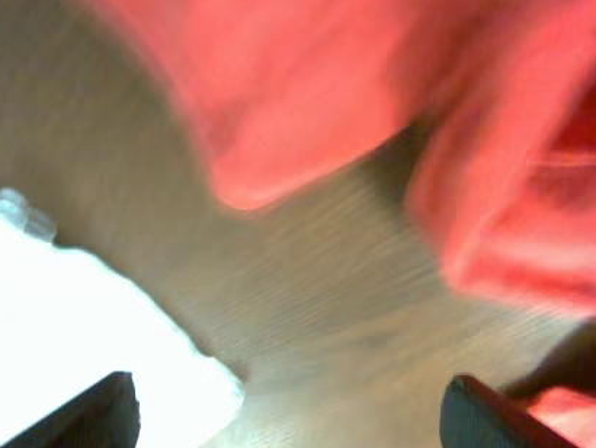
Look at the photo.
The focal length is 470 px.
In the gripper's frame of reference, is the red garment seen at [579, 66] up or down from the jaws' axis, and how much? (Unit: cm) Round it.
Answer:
up by 6
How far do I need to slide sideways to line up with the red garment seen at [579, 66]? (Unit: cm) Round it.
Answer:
right by 6
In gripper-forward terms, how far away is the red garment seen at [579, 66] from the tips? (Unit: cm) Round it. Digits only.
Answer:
3
